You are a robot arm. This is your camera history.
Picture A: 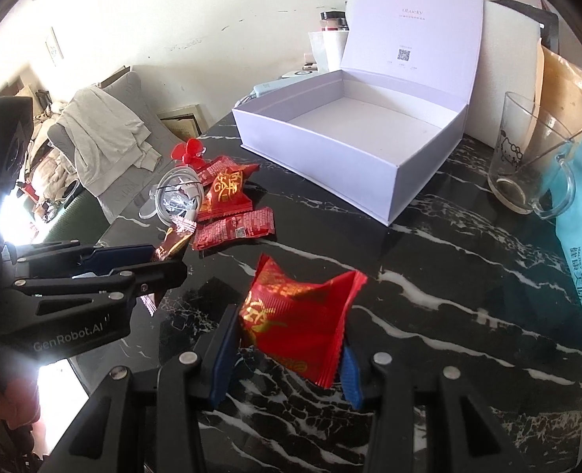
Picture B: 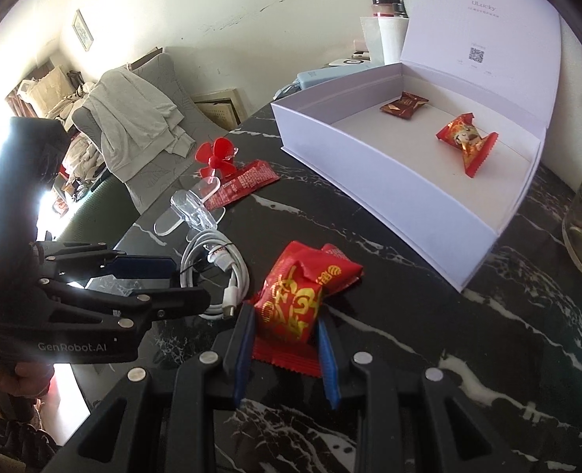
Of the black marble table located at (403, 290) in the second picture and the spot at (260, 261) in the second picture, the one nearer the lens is the black marble table located at (403, 290) in the second picture.
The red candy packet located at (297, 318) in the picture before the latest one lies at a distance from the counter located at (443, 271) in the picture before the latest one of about 0.131m.
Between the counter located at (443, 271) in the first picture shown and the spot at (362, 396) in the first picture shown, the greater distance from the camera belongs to the counter located at (443, 271) in the first picture shown.
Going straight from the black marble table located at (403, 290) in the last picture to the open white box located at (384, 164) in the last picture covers 0.080m.
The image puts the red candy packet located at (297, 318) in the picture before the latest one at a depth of 0.094m.
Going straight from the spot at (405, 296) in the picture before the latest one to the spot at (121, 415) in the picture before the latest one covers 0.170m.
